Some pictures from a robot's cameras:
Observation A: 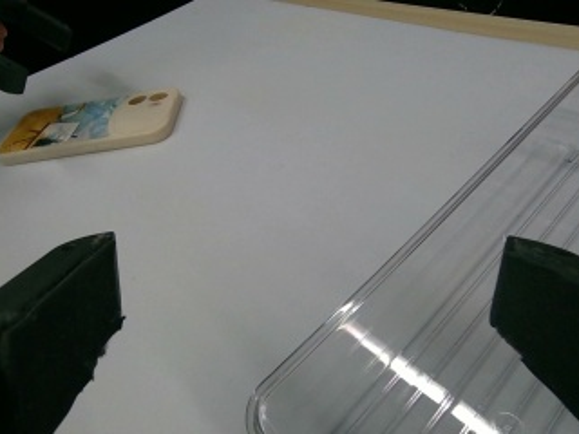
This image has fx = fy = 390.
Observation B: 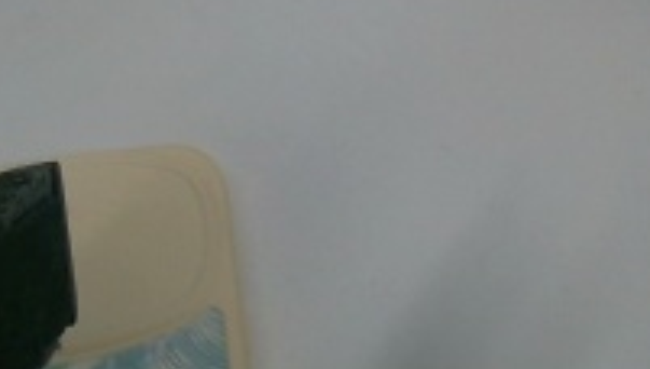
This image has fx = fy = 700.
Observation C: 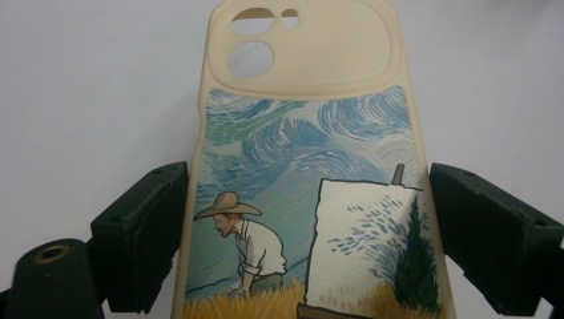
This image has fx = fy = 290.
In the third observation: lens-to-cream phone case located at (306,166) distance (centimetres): 8.6
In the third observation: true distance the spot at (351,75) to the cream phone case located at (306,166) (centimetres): 3.7
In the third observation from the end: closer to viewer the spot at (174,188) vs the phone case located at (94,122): spot at (174,188)
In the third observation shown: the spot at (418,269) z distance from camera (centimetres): 7.7
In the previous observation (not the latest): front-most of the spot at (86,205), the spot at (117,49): spot at (86,205)
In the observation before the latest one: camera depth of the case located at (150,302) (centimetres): 18.8
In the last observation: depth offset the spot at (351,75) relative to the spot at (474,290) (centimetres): -6.2
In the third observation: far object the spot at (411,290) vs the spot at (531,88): spot at (531,88)
